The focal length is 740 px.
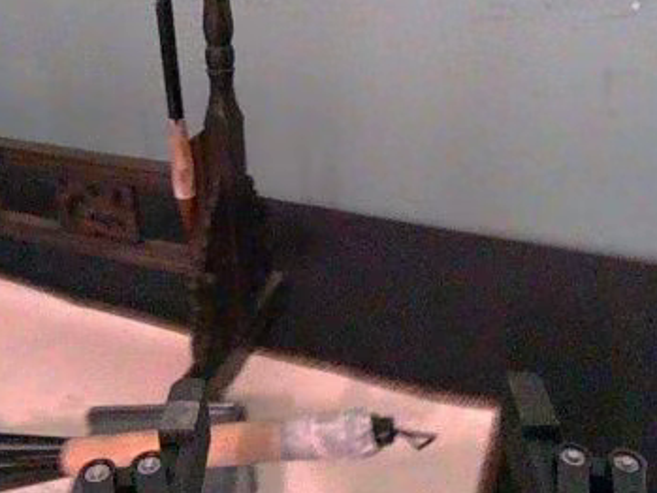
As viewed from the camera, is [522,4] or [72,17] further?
[72,17]

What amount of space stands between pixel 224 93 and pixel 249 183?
0.054 m

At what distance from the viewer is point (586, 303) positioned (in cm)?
42.1

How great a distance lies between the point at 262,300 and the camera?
1.308ft

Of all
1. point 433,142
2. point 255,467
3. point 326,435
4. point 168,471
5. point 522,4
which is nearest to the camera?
point 168,471

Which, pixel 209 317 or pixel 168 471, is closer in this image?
pixel 168 471

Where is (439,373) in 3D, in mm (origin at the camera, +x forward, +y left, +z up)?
(381, -56, -63)

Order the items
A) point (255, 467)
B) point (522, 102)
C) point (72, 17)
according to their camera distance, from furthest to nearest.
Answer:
point (72, 17), point (522, 102), point (255, 467)

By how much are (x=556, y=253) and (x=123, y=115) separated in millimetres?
327

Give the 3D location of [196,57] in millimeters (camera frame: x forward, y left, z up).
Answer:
(505, 92, 132)

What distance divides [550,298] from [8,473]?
0.954 feet

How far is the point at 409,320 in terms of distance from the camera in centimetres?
41.7

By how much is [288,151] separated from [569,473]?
401mm

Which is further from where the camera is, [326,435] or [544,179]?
[544,179]

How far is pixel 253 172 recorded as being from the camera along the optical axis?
0.539 meters

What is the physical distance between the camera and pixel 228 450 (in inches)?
9.62

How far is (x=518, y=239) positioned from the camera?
1.602ft

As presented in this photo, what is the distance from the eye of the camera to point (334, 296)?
0.438 meters

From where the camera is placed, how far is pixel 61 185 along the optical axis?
1.231ft

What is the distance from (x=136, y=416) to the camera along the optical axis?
0.290m

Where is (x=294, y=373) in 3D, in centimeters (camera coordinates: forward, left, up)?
(38.1, 1.7, -6.3)

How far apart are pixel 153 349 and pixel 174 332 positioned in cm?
1.5

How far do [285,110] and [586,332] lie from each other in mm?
238
